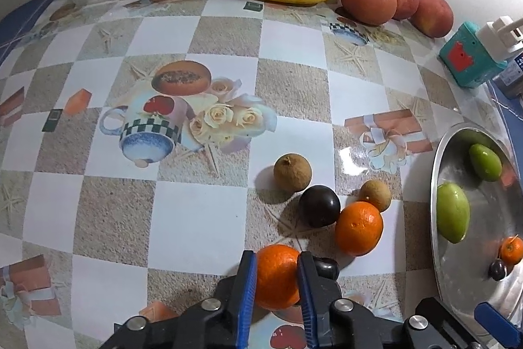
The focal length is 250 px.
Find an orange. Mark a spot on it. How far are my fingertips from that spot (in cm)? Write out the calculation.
Where the fingertips would meet: at (273, 257), depth: about 13.1 cm
Orange: at (360, 224), depth: about 14.7 cm
Forward = object depth - fingertip depth = 14.7 - 13.1 = 1.6 cm
Right of the fingertips: about 5.4 cm
Down from the fingertips: about -1.5 cm
Total distance = sqrt(forward^2 + right^2 + down^2) = sqrt(1.6^2 + 5.4^2 + (-1.5)^2) = 5.8 cm
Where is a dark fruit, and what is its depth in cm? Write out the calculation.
Location: (320, 206)
Edges: (298, 206), (340, 206)
Apparent size = 340 - 298 = 42 px
True size: about 2.8 cm
Distance = focal length * true size / apparent size = 250 * 2.8 / 42 = 16.7 cm
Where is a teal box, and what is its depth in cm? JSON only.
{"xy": [465, 56], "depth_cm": 23.0}
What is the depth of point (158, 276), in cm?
14.5
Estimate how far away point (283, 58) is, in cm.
20.5
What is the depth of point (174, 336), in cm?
6.7
